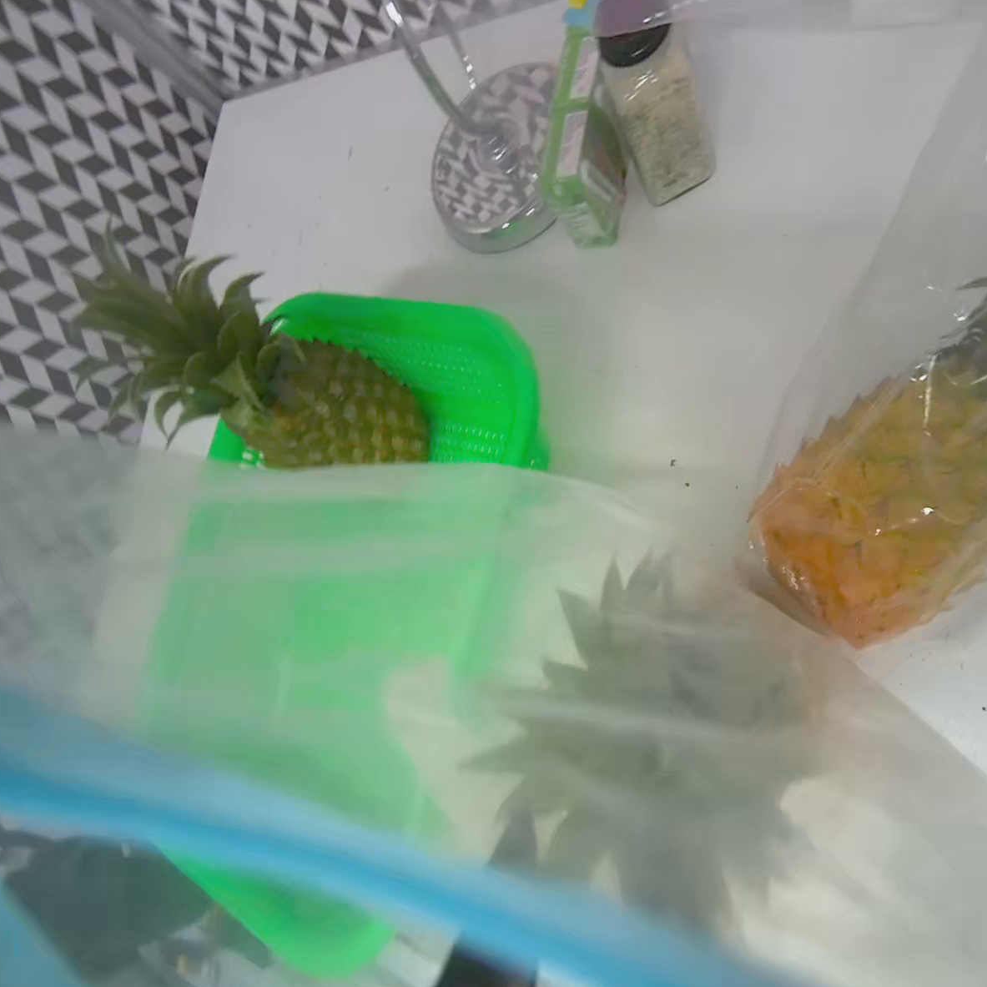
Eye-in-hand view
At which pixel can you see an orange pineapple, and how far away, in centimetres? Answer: x=922, y=480, 22.4 centimeters
